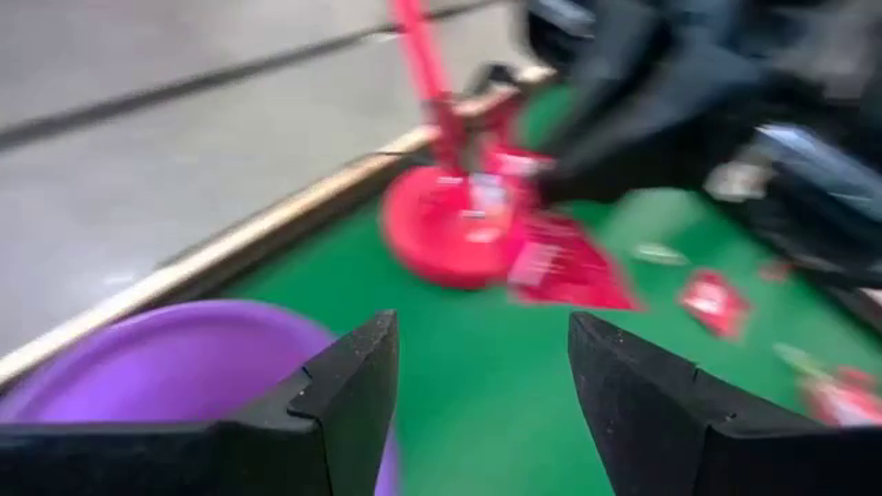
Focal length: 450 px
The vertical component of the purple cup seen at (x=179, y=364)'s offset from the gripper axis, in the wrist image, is 9 cm down.
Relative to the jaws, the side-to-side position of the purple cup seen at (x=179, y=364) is 16 cm left.
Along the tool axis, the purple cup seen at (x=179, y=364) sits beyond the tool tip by 11 cm.
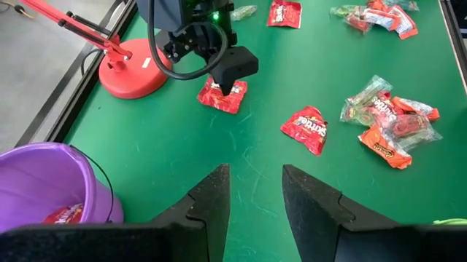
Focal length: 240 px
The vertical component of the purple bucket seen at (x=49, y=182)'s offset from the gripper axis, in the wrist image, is 12 cm down.
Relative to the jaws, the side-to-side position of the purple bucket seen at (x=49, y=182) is 27 cm left.
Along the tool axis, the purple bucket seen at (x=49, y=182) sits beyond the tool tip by 18 cm.
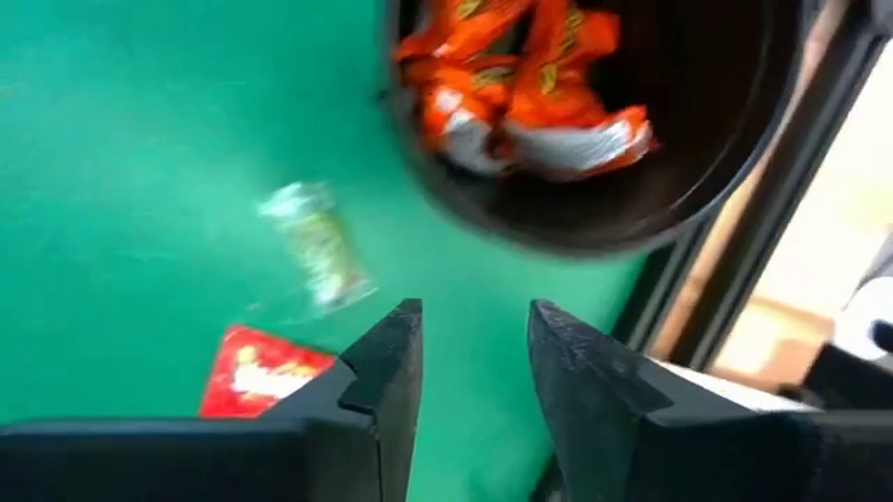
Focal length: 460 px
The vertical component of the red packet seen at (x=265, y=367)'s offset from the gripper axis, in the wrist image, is 10 cm down.
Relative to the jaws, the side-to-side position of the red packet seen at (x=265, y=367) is 11 cm left.
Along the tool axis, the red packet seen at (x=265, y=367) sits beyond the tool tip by 13 cm.
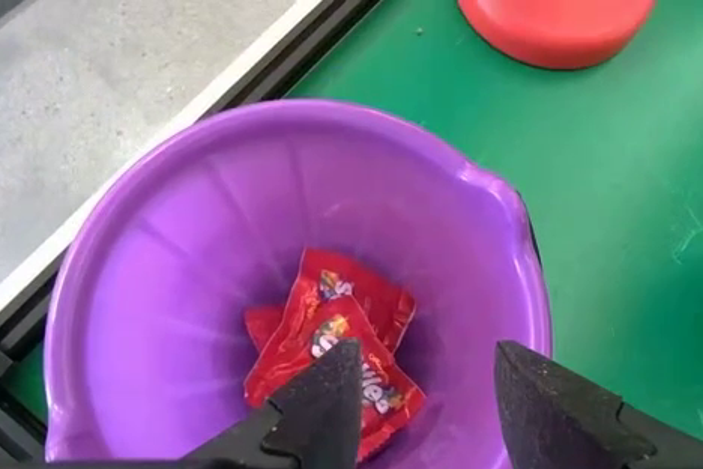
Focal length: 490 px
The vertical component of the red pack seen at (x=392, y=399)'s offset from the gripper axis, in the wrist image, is 8 cm down.
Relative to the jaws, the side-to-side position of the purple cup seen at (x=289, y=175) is 5 cm left.
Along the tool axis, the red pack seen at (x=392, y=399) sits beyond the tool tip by 10 cm.
